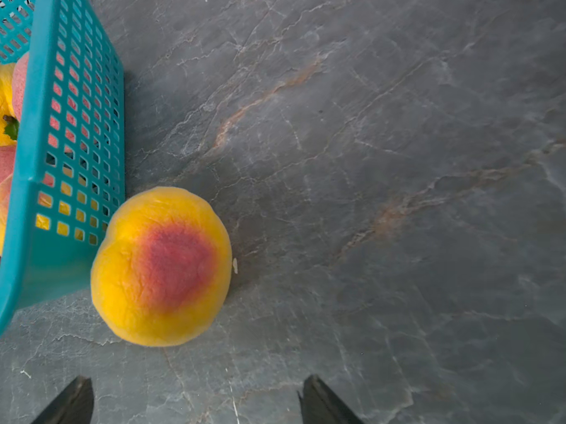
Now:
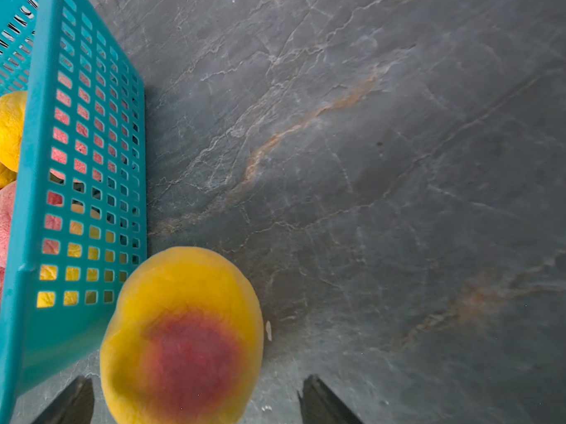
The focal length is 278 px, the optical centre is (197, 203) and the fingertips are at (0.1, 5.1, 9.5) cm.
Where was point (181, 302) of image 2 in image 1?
[167, 215]
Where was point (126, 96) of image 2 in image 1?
[109, 73]
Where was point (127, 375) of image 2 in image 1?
[120, 274]
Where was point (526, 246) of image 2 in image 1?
[417, 176]
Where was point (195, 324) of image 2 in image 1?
[179, 231]
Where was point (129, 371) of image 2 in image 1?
[122, 271]
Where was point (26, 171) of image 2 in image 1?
[30, 115]
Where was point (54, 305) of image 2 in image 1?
[49, 229]
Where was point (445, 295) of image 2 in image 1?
[366, 218]
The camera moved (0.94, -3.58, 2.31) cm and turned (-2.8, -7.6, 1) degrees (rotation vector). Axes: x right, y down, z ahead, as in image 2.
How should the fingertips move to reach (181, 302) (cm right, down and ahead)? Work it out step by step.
In image 1: (167, 215)
Lens distortion: small
Without the rotation = (167, 215) rotated by (2.8, 7.6, -1) degrees = (204, 202)
Shift in y = 202 − 302 = -100 px
Pixels from centre = 202 − 203 = -1 px
Depth = (focal length × move down − pixels from centre × move ahead) / shift = (278 × (-3.58) − (-1) × 2.31) / (-100) = (-995.24 − (-2.31)) / (-100) = -992.93 / (-100) = 9.9 cm
Right of the camera ≈ -0.6 cm
Down from the camera ≈ 3.3 cm
From the fingertips = (right, down, depth) − fingertips = (-0.6, 3.3, 9.9) − (0.1, 5.1, 9.5) = (-0.7, -1.8, 0.4) cm
Between the fingers? maybe
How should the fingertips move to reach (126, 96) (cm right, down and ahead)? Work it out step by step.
In image 1: (109, 73)
Lens distortion: small, but non-square pixels can throw off triangulation
Depth ≈ 21.2 cm
Right of the camera ≈ -5.4 cm
Down from the camera ≈ -7.6 cm
From the fingertips = (right, down, depth) − fingertips = (-5.4, -7.6, 21.2) − (0.1, 5.1, 9.5) = (-5.5, -12.7, 11.7) cm
Between the fingers? no
